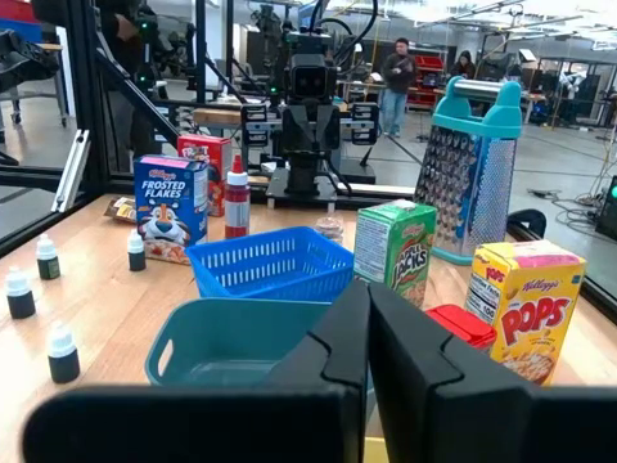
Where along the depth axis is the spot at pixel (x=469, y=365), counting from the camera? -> 0.062 m
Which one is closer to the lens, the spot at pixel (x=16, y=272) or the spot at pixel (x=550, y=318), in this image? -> the spot at pixel (x=550, y=318)
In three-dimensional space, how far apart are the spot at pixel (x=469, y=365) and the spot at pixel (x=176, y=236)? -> 0.483 m
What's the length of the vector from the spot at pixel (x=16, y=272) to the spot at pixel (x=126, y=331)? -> 0.115 m
